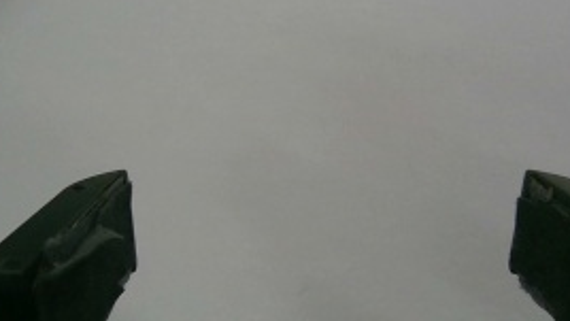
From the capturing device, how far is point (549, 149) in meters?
0.195

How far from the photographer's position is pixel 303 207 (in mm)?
209

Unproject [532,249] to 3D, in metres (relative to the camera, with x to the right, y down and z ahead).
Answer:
(0.047, 0.017, 0.088)

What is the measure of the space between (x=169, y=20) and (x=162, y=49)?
0.97 inches

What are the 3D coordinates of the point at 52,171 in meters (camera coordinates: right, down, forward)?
(-0.128, 0.006, 0.252)

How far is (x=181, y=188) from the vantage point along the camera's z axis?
0.229 metres

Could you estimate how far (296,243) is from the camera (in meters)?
0.201

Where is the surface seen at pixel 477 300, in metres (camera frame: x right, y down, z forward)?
(0.072, 0.053, 0.174)

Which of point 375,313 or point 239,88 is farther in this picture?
point 239,88

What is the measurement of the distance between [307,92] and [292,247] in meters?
0.083

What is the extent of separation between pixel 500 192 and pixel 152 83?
191 mm

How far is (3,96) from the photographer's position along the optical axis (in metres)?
0.290

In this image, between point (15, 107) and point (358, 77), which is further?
point (15, 107)

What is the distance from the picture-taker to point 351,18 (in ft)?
0.846

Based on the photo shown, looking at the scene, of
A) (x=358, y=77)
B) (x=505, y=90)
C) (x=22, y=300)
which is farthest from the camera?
(x=358, y=77)

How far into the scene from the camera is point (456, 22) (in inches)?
9.47

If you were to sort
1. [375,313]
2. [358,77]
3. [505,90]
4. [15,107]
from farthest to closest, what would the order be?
[15,107] > [358,77] > [505,90] > [375,313]

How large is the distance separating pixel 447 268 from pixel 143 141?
6.46 inches

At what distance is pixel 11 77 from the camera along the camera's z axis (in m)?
0.298

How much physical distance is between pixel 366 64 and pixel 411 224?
0.090 m

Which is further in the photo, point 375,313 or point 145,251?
point 145,251

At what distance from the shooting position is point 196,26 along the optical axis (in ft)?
0.926

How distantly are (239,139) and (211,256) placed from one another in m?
0.061
